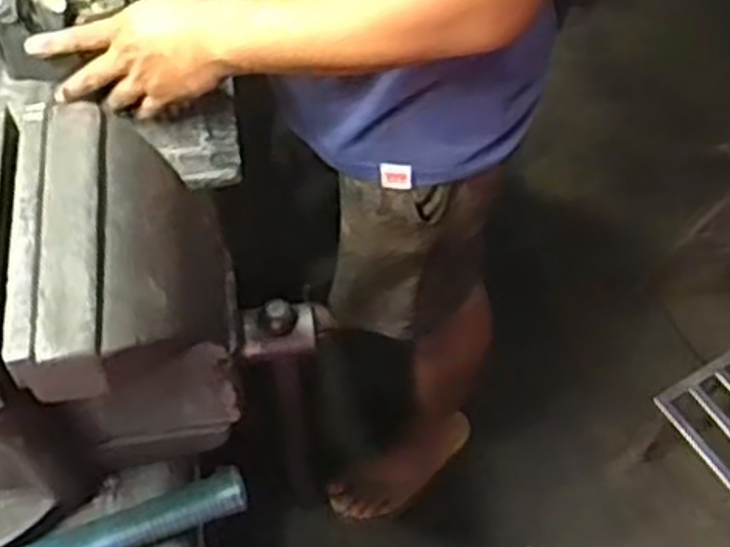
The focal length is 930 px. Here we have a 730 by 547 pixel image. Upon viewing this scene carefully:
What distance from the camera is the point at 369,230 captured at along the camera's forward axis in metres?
1.075

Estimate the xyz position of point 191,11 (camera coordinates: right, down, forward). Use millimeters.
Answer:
(-148, -225, 810)

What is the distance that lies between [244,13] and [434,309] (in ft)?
2.188

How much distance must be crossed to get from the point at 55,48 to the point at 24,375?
43.6 centimetres

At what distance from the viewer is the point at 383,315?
4.023 feet

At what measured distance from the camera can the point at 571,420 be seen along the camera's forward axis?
1691 millimetres

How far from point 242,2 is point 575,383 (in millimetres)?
1124

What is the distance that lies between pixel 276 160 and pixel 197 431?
38.19 inches

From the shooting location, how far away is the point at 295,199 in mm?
1691

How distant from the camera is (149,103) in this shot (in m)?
0.891

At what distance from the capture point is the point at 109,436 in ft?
2.369

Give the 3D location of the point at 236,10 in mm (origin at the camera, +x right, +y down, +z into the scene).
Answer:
(-107, -221, 790)

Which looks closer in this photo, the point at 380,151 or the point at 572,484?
the point at 380,151

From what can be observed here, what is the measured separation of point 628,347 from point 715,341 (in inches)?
6.83

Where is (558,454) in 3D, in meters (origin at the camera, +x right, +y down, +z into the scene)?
(0.350, 0.328, 1.651)

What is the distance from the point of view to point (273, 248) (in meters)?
1.721

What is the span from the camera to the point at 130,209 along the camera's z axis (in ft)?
1.986

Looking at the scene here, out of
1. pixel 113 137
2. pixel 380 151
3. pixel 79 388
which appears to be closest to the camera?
pixel 79 388

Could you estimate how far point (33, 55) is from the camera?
87.4cm

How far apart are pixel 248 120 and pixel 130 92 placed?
0.762 meters

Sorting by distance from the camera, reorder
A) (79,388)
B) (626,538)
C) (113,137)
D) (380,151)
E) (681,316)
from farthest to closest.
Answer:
(681,316) > (626,538) > (380,151) > (113,137) > (79,388)
